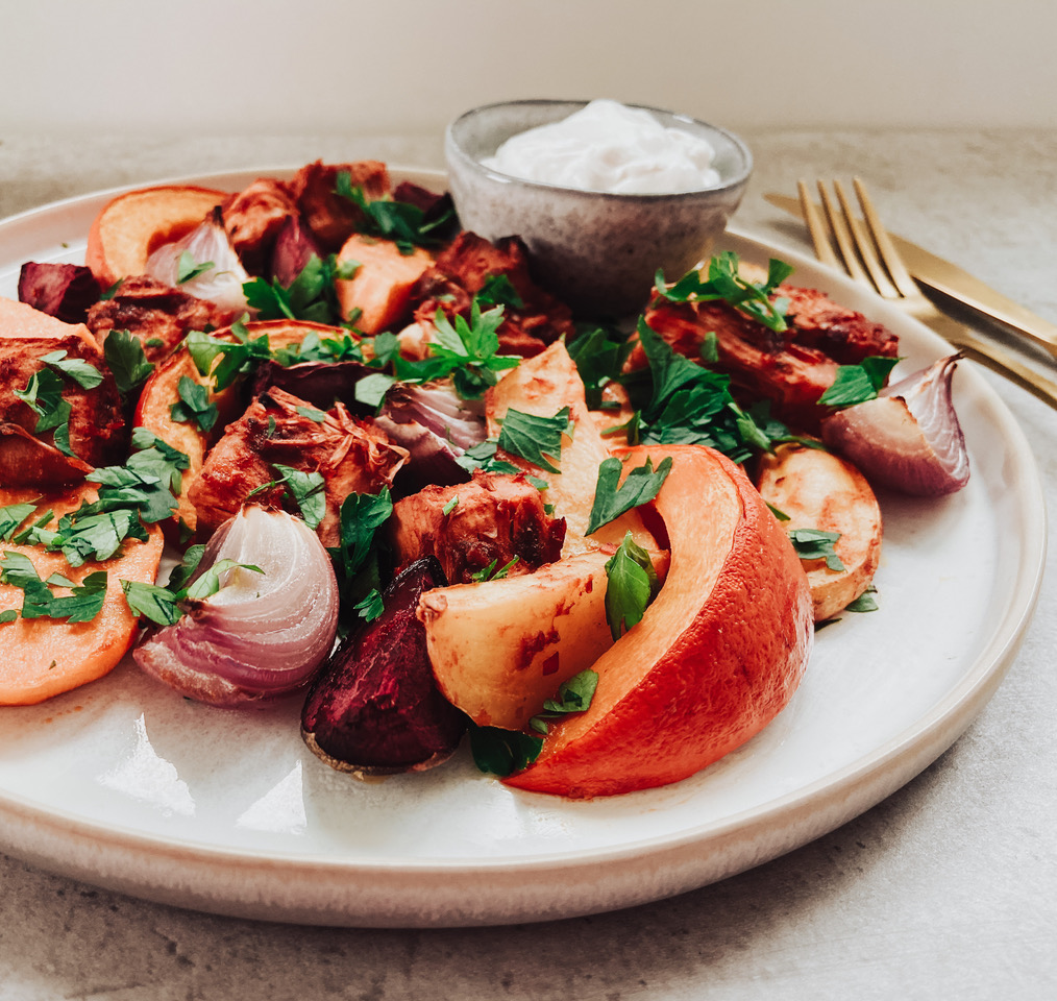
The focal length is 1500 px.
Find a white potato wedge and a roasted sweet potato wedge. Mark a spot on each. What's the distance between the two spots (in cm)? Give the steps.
White potato wedge: at (520, 635), depth ~ 32.0 cm
Roasted sweet potato wedge: at (826, 510), depth ~ 39.2 cm
Gap across the image ~ 8.4 cm
Depth gap = 39.2 - 32.0 = 7.2 cm
Total distance = sqrt(gap across the image**2 + depth gap**2) = sqrt(8.4**2 + 7.2**2) = 11.1 cm
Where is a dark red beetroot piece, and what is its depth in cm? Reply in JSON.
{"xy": [384, 690], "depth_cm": 32.0}
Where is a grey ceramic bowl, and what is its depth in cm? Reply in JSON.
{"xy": [589, 223], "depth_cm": 46.8}
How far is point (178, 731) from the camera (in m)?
0.328
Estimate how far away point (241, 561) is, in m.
0.335
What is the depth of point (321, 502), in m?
0.361
